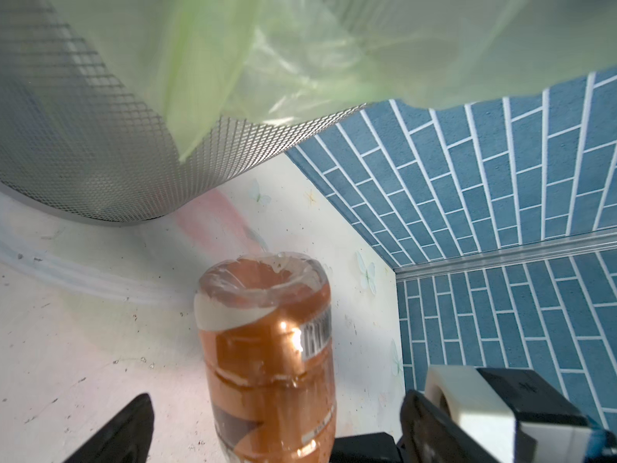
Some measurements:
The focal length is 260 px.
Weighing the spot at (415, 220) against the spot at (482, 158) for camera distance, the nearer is the spot at (482, 158).
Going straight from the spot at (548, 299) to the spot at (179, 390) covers 82.5 centimeters.
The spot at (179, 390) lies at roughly 21.6 centimeters from the camera.
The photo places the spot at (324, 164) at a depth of 53.5 centimeters.
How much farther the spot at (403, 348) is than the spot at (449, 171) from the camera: 26.7 centimeters.
